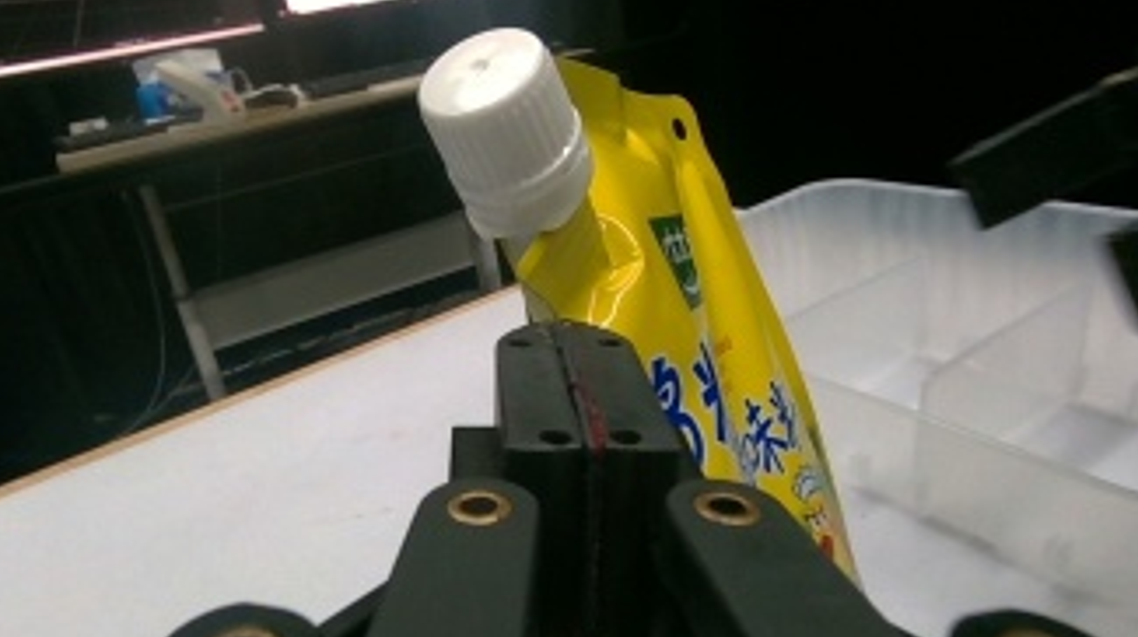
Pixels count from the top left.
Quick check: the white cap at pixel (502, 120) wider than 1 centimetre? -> yes
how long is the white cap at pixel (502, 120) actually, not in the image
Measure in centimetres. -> 3.7
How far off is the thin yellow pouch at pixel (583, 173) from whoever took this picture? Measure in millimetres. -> 141
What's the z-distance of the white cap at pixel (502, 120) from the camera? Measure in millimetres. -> 124
